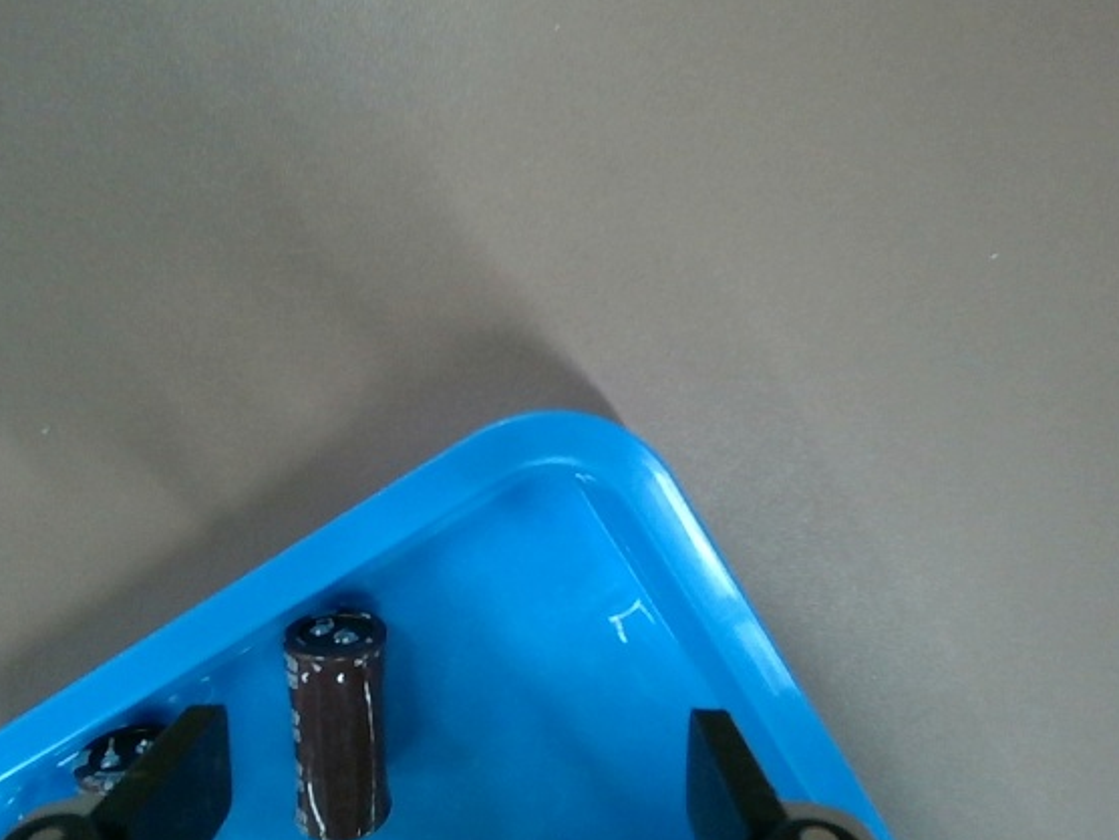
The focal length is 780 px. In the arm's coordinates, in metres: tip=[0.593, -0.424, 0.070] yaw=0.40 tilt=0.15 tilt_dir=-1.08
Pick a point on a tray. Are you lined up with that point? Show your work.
Tray: pixel (548, 583)
Going straight down, the gripper lands at: (469, 603)
Error right in the picture: about 0.023 m
Error up in the picture: about 0.006 m
Picture right, in the arm's axes = (cos(yaw), sin(yaw)) = (cos(0.40), sin(0.40)) = (0.921, 0.389)
Picture up, in the arm's axes = (-sin(yaw), cos(yaw)) = (-0.389, 0.921)
Move = error right * picture right + error up * picture up = 0.023 * (0.921, 0.389) + 0.006 * (-0.389, 0.921) = (0.019, 0.014) m
Target = tip + move = (0.593, -0.424) + (0.019, 0.014) = (0.612, -0.410) m
Distance to move = sqrt(0.019^2 + 0.014^2) = 0.024 m
Lined up (within 0.02 m)? 0.024 >= 0.02, so no
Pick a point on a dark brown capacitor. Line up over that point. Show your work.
Dark brown capacitor: pixel (333, 649)
Going straight down, the gripper lands at: (469, 603)
Error right in the picture: about -0.037 m
Error up in the picture: about -0.001 m
Picture right, in the arm's axes = (cos(yaw), sin(yaw)) = (cos(0.40), sin(0.40)) = (0.921, 0.389)
Picture up, in the arm's axes = (-sin(yaw), cos(yaw)) = (-0.389, 0.921)
Move = error right * picture right + error up * picture up = -0.037 * (0.921, 0.389) + (-0.001) * (-0.389, 0.921) = (-0.034, -0.015) m
Target = tip + move = (0.593, -0.424) + (-0.034, -0.015) = (0.559, -0.439) m
Distance to move = sqrt((-0.034)^2 + (-0.015)^2) = 0.037 m
Lined up before the move (within 0.02 m)? 0.037 >= 0.02, so no
